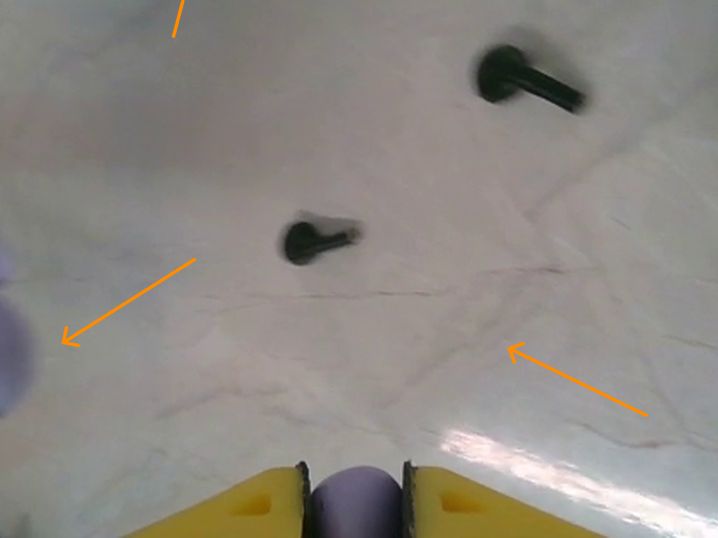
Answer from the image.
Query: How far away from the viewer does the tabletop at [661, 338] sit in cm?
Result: 17.7 centimeters.
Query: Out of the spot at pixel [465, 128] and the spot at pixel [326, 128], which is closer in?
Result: The spot at pixel [465, 128].
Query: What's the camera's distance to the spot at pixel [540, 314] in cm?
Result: 19.9 centimeters.
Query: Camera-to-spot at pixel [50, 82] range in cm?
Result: 36.9 centimeters.
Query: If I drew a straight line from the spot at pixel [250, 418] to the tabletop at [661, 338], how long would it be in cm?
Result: 17.9 centimeters.
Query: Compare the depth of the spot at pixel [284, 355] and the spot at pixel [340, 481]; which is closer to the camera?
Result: The spot at pixel [340, 481].
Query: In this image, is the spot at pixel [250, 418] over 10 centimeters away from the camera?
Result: Yes.
